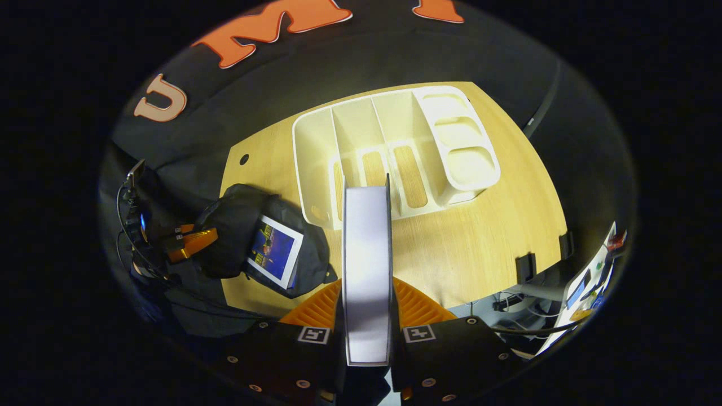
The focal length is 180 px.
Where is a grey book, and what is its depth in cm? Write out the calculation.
Position in the image: (366, 264)
Edges: (342, 274), (392, 271)
Apparent span = √((392 - 342)² + (274 - 271)²) = 50 px
Real span ≈ 3.3 cm
Depth = focal length · real span / apparent span = 180 · 3.3 / 50 = 11.9 cm
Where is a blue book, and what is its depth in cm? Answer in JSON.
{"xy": [277, 251], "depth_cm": 40.6}
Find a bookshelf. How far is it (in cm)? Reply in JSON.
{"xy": [395, 146], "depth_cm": 45.1}
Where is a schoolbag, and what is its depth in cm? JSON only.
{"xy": [237, 225], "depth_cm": 35.6}
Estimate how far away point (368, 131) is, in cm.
39.6
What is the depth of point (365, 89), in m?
0.51
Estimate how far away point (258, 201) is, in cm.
41.4
